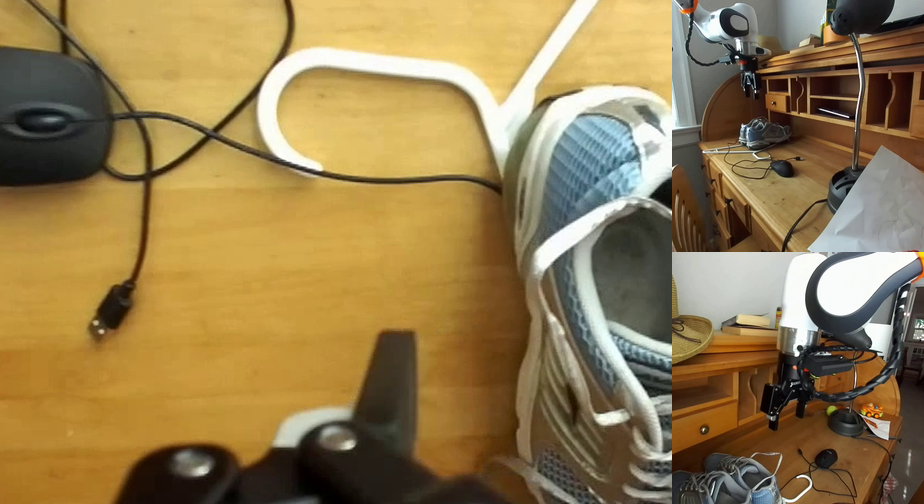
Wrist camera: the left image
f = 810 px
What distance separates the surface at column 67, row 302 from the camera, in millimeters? 433
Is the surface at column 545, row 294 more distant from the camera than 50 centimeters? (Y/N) N
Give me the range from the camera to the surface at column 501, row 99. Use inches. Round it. 15
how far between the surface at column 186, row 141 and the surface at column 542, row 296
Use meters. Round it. 0.18
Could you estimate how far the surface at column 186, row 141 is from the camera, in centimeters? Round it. 39
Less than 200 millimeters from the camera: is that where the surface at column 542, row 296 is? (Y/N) N
